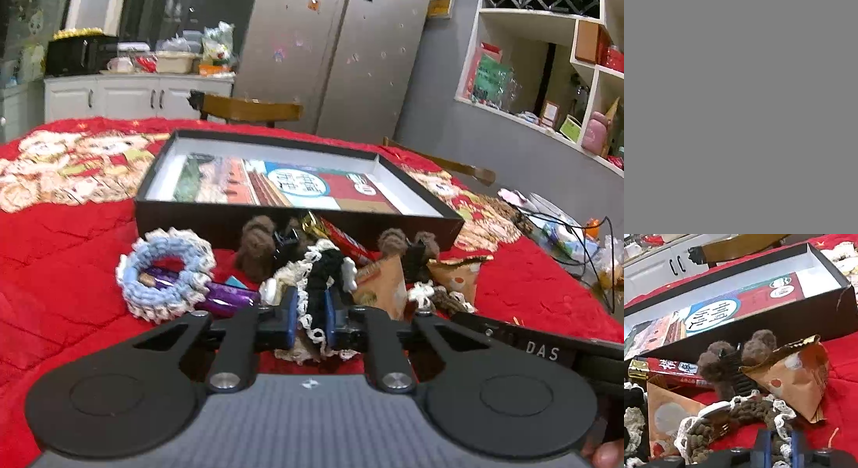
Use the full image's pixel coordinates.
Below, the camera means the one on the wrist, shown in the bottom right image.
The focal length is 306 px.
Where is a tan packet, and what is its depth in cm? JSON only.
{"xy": [798, 382], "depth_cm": 17.5}
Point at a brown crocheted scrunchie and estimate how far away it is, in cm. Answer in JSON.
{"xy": [738, 420], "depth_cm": 17.4}
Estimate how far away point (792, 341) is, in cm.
25.3
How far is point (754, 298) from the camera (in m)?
0.377
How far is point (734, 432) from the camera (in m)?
0.174
